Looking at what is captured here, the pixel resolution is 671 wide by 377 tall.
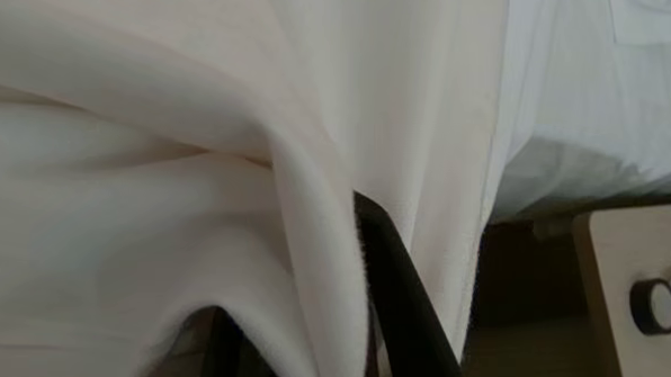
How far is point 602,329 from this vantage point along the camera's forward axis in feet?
2.550

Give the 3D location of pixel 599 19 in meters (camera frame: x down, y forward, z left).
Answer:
(-0.155, 0.733, -0.241)

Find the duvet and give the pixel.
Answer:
[110,118]

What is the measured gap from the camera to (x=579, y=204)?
88.5 cm

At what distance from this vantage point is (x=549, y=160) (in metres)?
0.758

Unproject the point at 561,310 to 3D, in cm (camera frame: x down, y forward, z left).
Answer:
(14.4, 88.6, -26.0)

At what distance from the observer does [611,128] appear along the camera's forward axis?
0.788 meters

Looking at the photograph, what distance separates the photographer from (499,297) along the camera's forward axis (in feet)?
3.179

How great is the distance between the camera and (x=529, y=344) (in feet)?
2.998

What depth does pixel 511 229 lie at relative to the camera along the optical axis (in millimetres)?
944

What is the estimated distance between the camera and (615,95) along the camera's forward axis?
78.4 cm
